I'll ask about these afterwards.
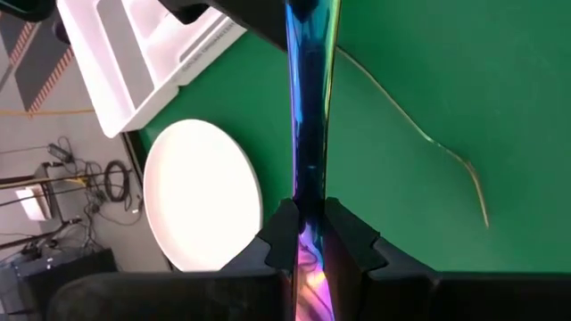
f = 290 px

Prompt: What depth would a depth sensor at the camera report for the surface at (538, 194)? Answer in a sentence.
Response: The surface at (538, 194) has a depth from the camera of 199 mm.

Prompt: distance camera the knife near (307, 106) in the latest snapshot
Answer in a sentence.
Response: From the lens, the knife near (307, 106) in the latest snapshot is about 92 mm away.

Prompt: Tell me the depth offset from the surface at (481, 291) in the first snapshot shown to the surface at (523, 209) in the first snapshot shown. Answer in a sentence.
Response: The additional distance from the camera to the surface at (523, 209) in the first snapshot shown, beyond the surface at (481, 291) in the first snapshot shown, is 169 mm.

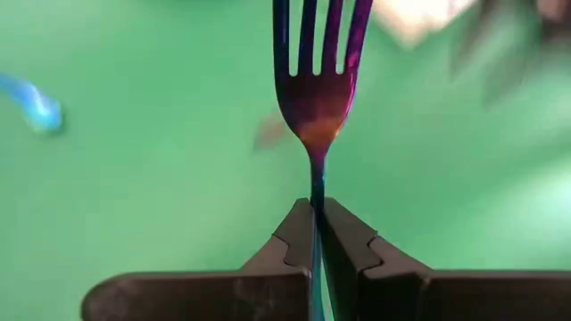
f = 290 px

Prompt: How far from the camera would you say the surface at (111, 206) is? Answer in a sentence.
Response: In this image, the depth of the surface at (111, 206) is roughly 194 mm.

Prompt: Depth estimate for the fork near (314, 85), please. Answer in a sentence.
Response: The camera is separated from the fork near (314, 85) by 91 mm.

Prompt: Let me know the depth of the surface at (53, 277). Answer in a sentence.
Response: The surface at (53, 277) appears at a camera distance of 173 mm.

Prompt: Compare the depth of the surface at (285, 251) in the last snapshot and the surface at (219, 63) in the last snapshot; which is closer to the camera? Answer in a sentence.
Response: Between the surface at (285, 251) in the last snapshot and the surface at (219, 63) in the last snapshot, the lens is nearest to the surface at (285, 251) in the last snapshot.

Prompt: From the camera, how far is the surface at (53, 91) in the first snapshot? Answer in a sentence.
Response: The depth of the surface at (53, 91) in the first snapshot is 2433 mm.

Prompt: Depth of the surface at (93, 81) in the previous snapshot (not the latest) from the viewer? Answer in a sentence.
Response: The surface at (93, 81) in the previous snapshot (not the latest) has a depth from the camera of 398 mm.

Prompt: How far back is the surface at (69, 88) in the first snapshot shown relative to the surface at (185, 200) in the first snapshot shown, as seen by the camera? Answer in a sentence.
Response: From the viewpoint, the surface at (69, 88) in the first snapshot shown is farther than the surface at (185, 200) in the first snapshot shown by approximately 1919 mm.

